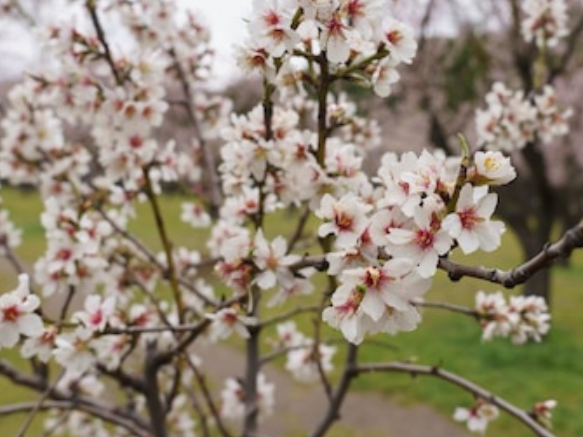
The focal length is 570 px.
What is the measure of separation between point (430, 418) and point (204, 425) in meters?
3.79

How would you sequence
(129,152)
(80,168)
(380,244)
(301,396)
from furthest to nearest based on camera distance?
1. (301,396)
2. (80,168)
3. (129,152)
4. (380,244)

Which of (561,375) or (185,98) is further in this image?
(561,375)

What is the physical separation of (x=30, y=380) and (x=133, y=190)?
0.71 m

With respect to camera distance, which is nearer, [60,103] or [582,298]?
[60,103]

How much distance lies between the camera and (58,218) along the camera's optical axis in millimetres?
1882

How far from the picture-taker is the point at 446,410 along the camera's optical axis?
5.57 meters

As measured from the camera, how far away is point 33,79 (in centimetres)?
207

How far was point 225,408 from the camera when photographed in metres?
3.12

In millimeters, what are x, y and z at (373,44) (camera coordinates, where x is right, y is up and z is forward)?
(175, 371, 1190)

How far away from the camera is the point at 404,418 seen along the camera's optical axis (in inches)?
218

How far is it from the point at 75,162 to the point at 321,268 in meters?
1.53

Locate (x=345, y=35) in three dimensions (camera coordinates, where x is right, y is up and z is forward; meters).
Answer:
(0.10, 0.34, 1.03)

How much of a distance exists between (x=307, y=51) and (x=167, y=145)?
1049 mm

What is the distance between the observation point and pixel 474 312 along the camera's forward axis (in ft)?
6.02

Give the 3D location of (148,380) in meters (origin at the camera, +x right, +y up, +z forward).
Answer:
(-0.43, -0.49, 1.88)

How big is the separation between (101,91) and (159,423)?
1073 mm

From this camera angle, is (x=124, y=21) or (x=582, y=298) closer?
(x=124, y=21)

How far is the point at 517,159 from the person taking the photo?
731 cm

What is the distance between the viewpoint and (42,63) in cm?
226

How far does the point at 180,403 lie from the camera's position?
3142 millimetres

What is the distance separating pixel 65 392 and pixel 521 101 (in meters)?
2.05

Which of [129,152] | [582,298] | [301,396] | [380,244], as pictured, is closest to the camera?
[380,244]
